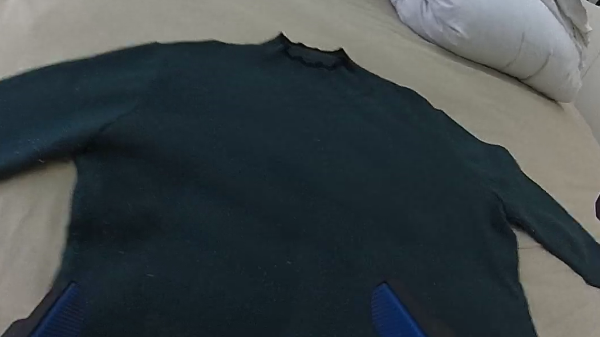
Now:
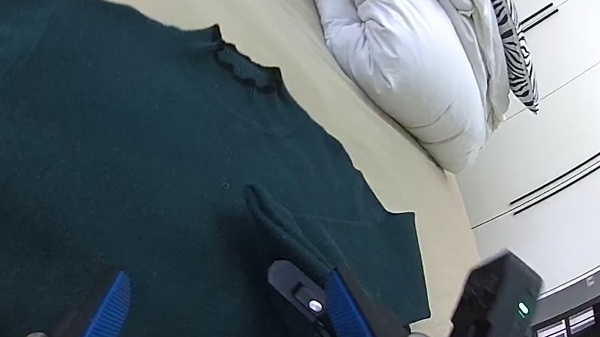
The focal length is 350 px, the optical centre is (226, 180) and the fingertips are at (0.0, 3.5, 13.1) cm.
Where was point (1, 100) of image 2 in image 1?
[145, 106]
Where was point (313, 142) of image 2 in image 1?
[388, 95]
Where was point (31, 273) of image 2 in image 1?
[178, 188]
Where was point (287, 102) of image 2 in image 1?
[355, 71]
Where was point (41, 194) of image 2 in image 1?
[180, 148]
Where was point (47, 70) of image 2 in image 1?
[169, 87]
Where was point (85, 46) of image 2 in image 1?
[189, 70]
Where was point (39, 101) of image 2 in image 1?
[169, 103]
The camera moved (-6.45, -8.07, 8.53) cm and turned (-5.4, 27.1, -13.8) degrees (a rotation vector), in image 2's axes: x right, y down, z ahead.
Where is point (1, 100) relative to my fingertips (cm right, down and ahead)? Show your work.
Same point in image 1: (145, 106)
Lens distortion: too large to triangulate
Depth: about 14.3 cm
Right of the camera: about -11.1 cm
Down from the camera: about -4.0 cm
From the fingertips = (right, down, depth) - fingertips = (-11.1, -4.0, 14.3) - (0.0, 3.5, 13.1) = (-11.1, -7.5, 1.2) cm
Between the fingers? no
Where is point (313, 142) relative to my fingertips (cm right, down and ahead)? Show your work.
Same point in image 1: (388, 95)
Lens distortion: too large to triangulate
Depth: about 36.4 cm
Right of the camera: about 9.3 cm
Down from the camera: about -4.1 cm
From the fingertips = (right, down, depth) - fingertips = (9.3, -4.1, 36.4) - (0.0, 3.5, 13.1) = (9.3, -7.6, 23.3) cm
Between the fingers? no
